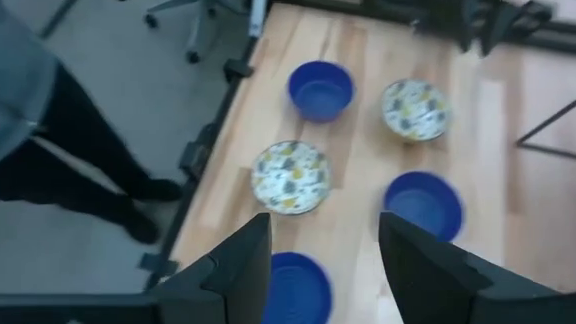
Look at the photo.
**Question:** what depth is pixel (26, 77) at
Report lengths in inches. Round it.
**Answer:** 23

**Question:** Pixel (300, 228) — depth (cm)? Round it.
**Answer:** 50

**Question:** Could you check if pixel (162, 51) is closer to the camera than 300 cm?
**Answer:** yes

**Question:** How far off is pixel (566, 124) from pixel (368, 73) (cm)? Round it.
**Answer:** 37

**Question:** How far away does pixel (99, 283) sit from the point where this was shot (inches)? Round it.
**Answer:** 50

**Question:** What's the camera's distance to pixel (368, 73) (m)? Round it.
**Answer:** 0.63

